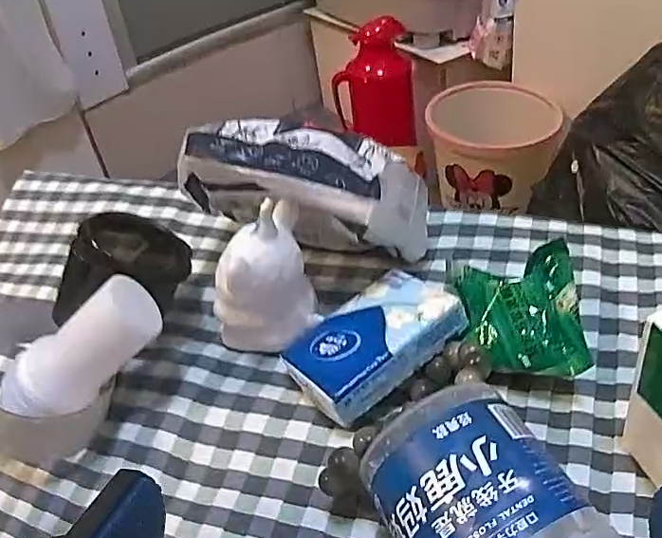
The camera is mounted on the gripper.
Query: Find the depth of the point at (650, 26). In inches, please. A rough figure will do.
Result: About 28 inches
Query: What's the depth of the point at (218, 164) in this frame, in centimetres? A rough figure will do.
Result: About 28 centimetres
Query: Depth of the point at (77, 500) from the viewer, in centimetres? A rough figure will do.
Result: About 24 centimetres
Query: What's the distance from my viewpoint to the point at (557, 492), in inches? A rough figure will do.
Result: About 6 inches
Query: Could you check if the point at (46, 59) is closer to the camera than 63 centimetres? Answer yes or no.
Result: No
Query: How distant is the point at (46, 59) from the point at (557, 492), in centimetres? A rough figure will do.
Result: About 120 centimetres
